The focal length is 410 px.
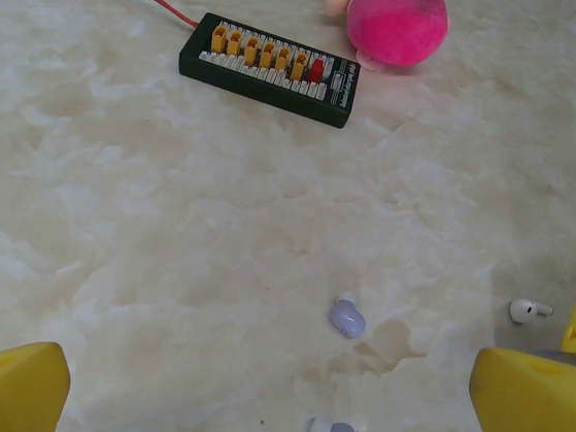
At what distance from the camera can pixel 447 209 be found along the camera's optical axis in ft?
1.034

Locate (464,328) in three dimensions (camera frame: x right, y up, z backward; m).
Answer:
(0.113, -0.072, -0.264)

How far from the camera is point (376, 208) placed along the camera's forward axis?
299 mm

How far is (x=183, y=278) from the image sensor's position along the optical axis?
23.7 centimetres

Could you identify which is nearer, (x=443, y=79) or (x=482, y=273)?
(x=482, y=273)

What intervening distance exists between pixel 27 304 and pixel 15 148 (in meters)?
0.111

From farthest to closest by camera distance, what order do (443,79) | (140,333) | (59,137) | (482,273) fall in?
(443,79)
(482,273)
(59,137)
(140,333)

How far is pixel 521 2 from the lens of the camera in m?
0.542

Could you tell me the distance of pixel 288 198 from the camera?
0.286 metres

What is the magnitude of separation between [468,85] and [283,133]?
21.6 centimetres

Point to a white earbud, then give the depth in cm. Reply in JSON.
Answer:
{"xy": [527, 309], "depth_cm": 26.8}

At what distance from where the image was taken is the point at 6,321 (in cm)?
20.2

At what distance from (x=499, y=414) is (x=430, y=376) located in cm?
16.8

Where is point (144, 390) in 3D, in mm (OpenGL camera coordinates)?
(-73, -89, -201)

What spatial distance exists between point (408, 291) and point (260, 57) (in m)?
0.216

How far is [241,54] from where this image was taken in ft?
1.103

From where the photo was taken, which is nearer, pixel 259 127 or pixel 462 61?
pixel 259 127

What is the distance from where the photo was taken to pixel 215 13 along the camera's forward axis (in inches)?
15.03
